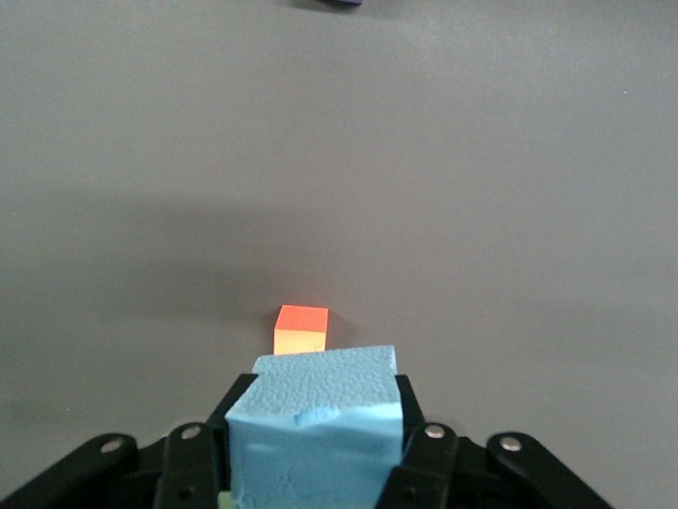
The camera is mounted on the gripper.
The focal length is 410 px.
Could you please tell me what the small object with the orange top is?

A small block

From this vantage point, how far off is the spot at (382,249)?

About 20.0 inches

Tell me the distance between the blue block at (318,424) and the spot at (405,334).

About 17.6 inches

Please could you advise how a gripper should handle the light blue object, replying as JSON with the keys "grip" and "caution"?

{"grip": "Hold it gently by two opposite sides, with even pressure.", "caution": "It looks like soft foam and has a dent in its edge, so avoid squeezing it hard."}

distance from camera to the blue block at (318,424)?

About 4.6 inches

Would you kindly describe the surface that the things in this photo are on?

A plain, smooth grey surface

